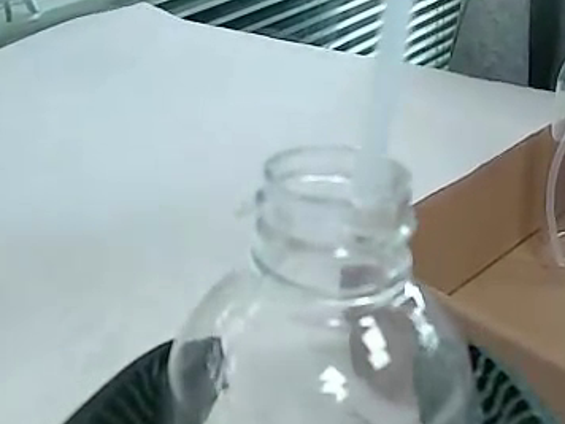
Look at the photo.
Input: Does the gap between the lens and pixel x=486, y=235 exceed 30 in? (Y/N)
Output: N
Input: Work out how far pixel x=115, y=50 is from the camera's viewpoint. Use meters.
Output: approx. 0.636 m
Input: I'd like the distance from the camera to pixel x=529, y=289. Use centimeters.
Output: approx. 31.6 cm
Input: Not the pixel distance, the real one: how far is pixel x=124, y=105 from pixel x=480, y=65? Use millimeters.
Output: approx. 282 mm
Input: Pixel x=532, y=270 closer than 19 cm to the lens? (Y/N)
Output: N
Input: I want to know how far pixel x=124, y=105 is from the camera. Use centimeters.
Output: approx. 53.6 cm
